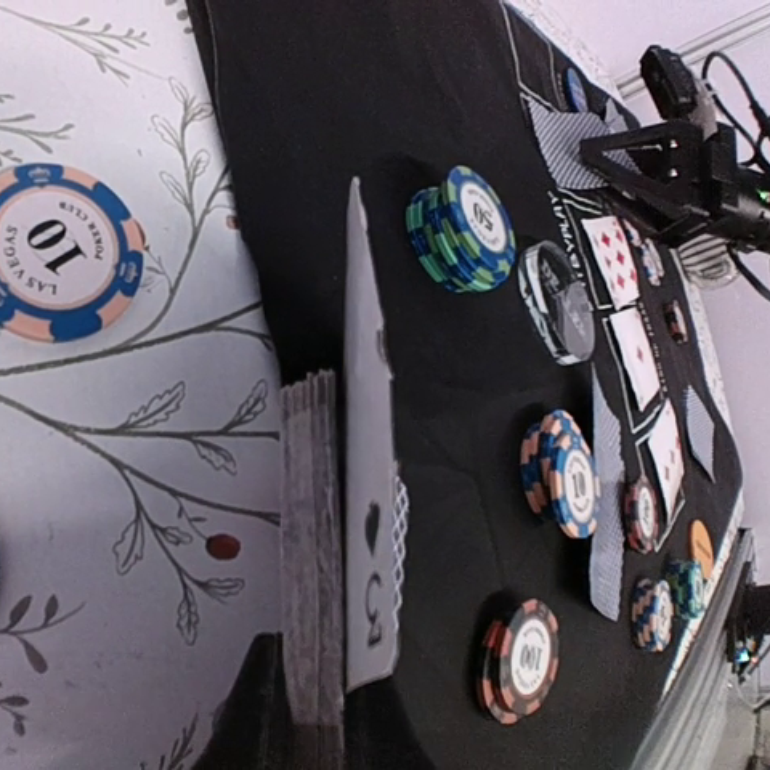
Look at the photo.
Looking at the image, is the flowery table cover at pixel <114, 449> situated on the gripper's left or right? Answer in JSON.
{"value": "left"}
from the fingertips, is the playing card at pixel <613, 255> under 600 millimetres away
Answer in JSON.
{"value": true}
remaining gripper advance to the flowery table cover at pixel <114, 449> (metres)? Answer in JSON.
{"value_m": 0.023}
